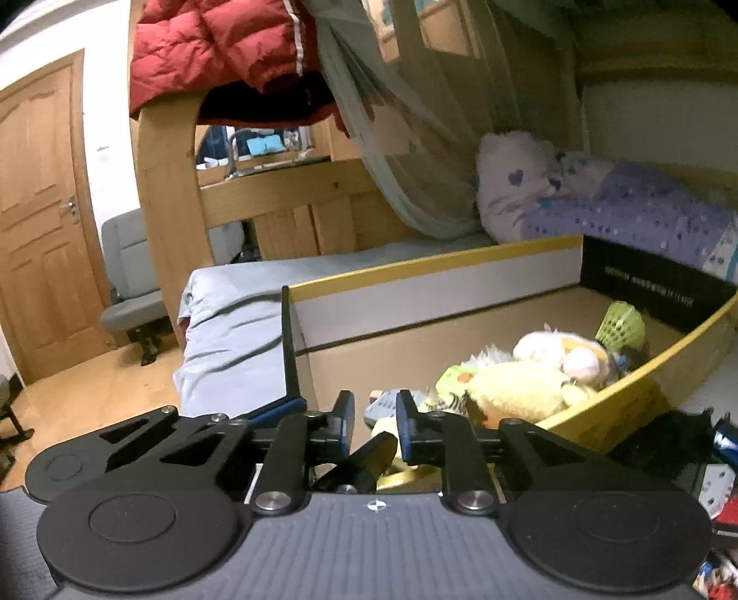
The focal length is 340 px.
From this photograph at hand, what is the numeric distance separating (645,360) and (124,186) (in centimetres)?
248.9

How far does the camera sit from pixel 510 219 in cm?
77.1

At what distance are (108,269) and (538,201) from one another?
2.222 m

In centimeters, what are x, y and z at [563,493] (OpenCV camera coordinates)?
(3.6, 3.3, 5.2)

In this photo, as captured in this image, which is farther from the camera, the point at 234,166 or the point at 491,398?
the point at 234,166

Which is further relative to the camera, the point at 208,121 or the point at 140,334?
the point at 140,334

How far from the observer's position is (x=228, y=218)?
601 millimetres

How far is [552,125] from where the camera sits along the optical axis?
0.986 metres

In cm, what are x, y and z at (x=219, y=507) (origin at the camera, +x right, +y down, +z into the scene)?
(-2.8, 3.3, 5.0)

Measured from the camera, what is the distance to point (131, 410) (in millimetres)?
1133

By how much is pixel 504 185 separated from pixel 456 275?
44.1 centimetres

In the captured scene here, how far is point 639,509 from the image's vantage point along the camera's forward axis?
0.042 metres

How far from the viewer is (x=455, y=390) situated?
276mm

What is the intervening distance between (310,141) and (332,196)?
186.5cm

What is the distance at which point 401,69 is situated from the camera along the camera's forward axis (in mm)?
680

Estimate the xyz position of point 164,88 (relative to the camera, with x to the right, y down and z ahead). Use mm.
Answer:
(-375, -405, 422)

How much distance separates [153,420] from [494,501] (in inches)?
5.71

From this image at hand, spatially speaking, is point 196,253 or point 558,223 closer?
point 196,253

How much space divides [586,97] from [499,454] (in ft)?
5.184

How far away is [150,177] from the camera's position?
488 millimetres

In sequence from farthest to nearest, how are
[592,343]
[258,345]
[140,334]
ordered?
1. [140,334]
2. [258,345]
3. [592,343]

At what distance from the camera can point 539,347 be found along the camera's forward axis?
0.225 metres

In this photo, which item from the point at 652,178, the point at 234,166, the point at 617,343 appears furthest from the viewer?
the point at 234,166
